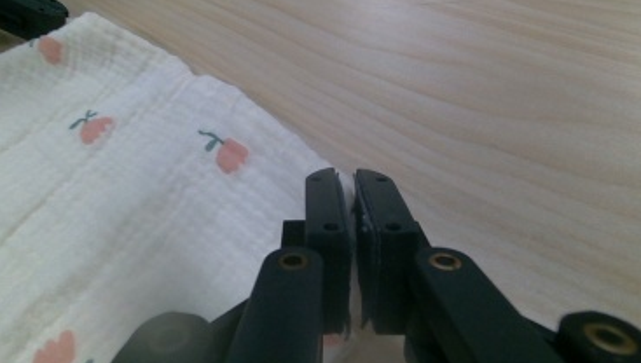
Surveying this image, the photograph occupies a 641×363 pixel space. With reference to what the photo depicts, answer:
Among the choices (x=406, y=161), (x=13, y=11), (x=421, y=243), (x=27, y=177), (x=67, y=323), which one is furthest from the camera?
(x=13, y=11)

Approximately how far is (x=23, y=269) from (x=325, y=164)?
0.117 m

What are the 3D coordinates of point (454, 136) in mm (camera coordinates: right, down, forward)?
(50, -17, 142)

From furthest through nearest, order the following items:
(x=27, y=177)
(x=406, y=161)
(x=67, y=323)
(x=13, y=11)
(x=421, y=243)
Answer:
(x=13, y=11) → (x=27, y=177) → (x=406, y=161) → (x=67, y=323) → (x=421, y=243)

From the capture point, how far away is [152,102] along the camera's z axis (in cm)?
18.2

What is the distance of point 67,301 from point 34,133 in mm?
110

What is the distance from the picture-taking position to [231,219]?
0.425 ft

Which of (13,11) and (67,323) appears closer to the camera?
(67,323)

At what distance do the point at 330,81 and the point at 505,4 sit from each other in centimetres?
8.7

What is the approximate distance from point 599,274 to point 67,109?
23.5cm

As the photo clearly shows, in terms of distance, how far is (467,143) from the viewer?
13.9 centimetres

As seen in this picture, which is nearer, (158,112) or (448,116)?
(448,116)

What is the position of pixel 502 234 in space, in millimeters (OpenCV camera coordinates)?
(57, 17, 120)

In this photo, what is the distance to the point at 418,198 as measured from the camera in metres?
0.132

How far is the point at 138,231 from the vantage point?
0.136 metres

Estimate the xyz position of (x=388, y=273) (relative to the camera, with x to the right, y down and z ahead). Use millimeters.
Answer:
(14, 18, 76)

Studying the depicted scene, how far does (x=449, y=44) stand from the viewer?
16.6 centimetres

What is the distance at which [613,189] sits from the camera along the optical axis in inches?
4.73

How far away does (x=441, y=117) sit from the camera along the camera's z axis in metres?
0.147

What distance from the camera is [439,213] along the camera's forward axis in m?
0.128

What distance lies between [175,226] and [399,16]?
0.139 m

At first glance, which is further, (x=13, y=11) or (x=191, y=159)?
(x=13, y=11)
